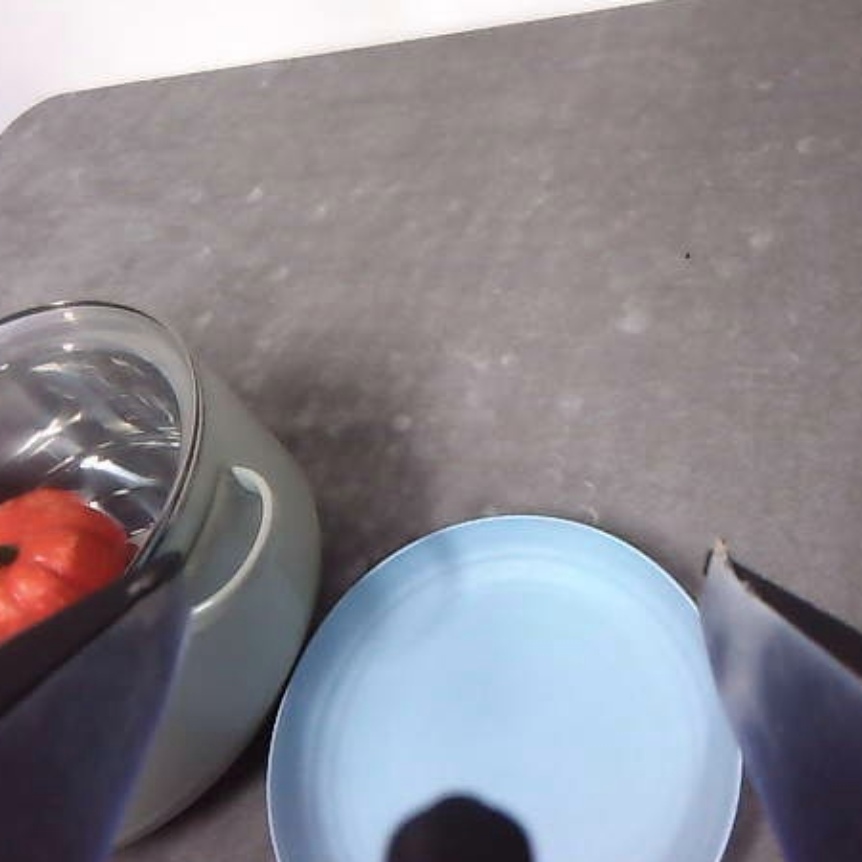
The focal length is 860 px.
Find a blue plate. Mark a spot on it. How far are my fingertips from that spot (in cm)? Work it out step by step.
Where the fingertips would meet: at (445, 573), depth ≈ 13.4 cm
Blue plate: at (514, 663), depth ≈ 39.0 cm
Ahead = object depth - fingertip depth = 39.0 - 13.4 = 25.6 cm
Right of the fingertips ≈ 3.1 cm
Down from the fingertips ≈ 9.0 cm
Distance = sqrt(ahead^2 + right^2 + down^2) = sqrt(25.6^2 + 3.1^2 + 9.0^2) = 27.3 cm
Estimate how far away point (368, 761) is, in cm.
38.5
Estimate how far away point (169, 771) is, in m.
0.359
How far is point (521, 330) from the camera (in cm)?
51.6
